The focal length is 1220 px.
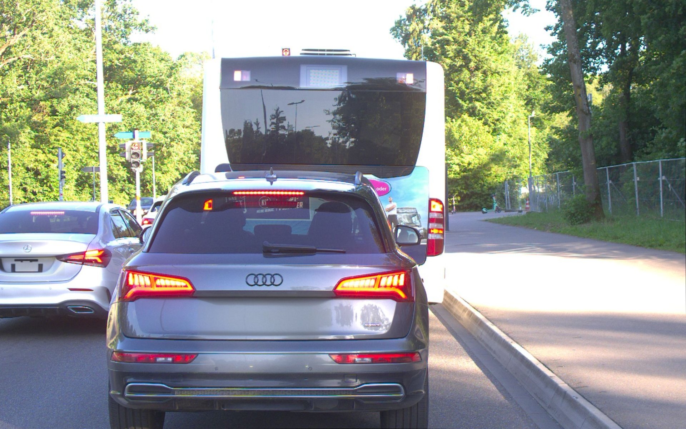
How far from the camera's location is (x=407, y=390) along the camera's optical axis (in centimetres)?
659

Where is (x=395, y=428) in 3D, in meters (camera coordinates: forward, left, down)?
(6.95, -0.31, 1.23)

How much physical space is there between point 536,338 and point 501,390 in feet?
6.35

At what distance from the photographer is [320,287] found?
6.55 metres

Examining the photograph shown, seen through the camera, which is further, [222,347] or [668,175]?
[668,175]

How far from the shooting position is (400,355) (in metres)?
6.67

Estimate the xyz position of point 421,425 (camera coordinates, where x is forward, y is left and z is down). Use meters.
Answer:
(7.04, -0.47, 1.23)

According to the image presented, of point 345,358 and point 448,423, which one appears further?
point 448,423

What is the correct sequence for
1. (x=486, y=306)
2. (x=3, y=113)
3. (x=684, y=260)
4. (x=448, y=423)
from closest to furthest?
(x=448, y=423) < (x=486, y=306) < (x=684, y=260) < (x=3, y=113)

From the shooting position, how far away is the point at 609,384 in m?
8.55

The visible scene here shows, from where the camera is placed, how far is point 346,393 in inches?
258

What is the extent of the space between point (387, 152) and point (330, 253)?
19.1 feet

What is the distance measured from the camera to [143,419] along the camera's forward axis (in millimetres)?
7063

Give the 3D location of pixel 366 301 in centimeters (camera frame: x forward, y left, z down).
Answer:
(669, -14, 50)

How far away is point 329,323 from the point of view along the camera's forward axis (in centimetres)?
658

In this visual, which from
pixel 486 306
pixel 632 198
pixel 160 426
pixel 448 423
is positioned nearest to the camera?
pixel 160 426

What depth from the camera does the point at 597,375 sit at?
897cm

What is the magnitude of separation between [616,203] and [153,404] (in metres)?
40.6

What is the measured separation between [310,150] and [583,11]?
37.8m

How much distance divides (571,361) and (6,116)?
2397 inches

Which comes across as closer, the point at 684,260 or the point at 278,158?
the point at 278,158

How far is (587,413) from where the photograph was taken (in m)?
7.70

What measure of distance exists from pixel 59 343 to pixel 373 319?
6.59 meters
